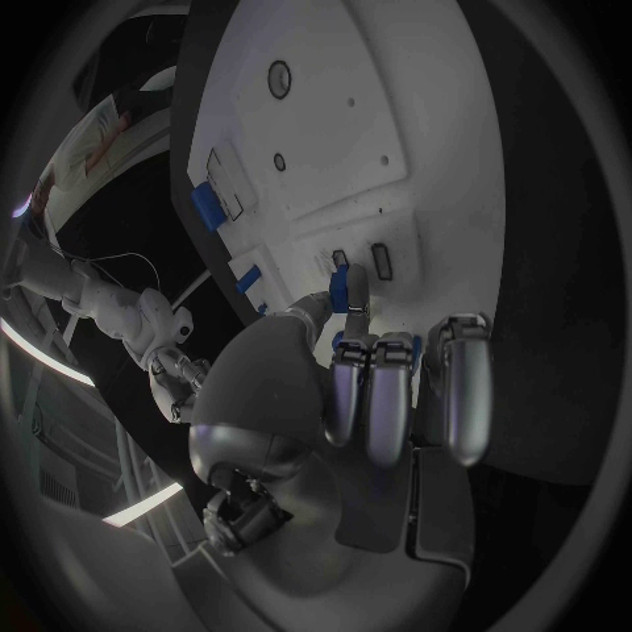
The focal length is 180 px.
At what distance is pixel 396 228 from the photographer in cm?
9.8

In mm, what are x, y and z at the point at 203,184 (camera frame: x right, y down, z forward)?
(-171, -157, 205)

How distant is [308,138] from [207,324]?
68.37 inches

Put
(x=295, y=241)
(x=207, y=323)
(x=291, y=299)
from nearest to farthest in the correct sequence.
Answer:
(x=295, y=241)
(x=291, y=299)
(x=207, y=323)

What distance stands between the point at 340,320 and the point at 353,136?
0.527ft

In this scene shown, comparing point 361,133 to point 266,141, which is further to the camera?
point 266,141

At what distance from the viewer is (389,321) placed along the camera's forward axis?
16.2 cm

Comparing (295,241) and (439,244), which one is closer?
(439,244)

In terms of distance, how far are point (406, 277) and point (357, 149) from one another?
7.2cm

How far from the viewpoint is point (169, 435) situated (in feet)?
3.446

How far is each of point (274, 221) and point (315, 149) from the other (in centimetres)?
9.9

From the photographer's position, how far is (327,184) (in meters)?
0.110

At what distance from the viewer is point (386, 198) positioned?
0.098 meters

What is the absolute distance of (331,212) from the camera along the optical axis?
13.2 centimetres

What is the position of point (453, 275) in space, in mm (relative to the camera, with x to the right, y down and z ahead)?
(86, -22, 96)

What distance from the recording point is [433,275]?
0.106 metres

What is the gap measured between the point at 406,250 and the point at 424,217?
0.020 m

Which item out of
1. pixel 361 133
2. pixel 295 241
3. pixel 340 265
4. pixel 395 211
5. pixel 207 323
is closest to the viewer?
pixel 361 133

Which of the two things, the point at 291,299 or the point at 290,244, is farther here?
the point at 291,299

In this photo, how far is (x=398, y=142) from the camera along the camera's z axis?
68 mm

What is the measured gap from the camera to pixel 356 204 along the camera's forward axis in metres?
0.115

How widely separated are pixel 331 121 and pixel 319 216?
67mm

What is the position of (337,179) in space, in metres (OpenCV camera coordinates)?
(0.012, -0.071, 0.103)
